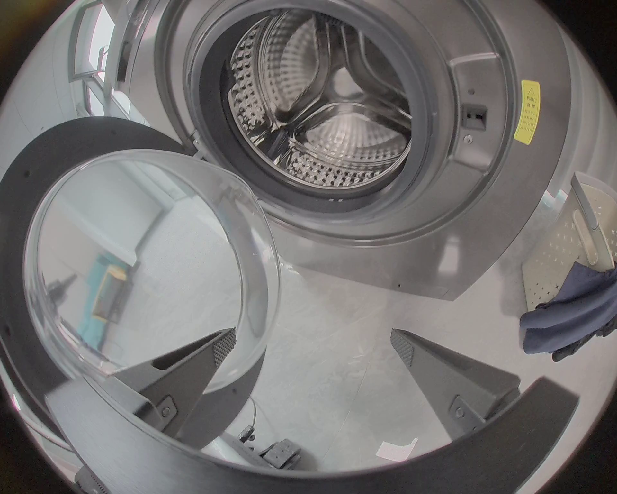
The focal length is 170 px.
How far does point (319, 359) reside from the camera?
1.463 ft

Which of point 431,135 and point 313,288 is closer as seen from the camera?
point 431,135

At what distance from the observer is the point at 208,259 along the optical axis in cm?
100.1

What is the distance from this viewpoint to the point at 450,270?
0.250m

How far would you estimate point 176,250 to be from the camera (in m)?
1.268

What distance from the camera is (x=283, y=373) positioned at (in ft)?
1.502

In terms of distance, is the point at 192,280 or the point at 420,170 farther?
the point at 192,280

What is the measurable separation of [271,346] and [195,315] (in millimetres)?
549

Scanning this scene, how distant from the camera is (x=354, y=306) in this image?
19.44 inches

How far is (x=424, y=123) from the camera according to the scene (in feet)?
0.348

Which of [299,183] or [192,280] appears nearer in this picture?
[299,183]

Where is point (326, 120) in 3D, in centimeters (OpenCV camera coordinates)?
(5.1, -35.3, 39.9)

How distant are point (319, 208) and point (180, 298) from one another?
1148 millimetres

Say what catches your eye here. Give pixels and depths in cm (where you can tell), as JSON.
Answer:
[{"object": "drum", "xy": [328, 109], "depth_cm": 36.8}, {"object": "door glass", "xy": [147, 257]}]

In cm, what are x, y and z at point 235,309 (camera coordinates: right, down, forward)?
(-32.3, 27.7, 68.1)

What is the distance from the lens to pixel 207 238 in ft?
3.666

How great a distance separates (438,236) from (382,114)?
32.3cm

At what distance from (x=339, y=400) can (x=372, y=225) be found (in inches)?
18.44
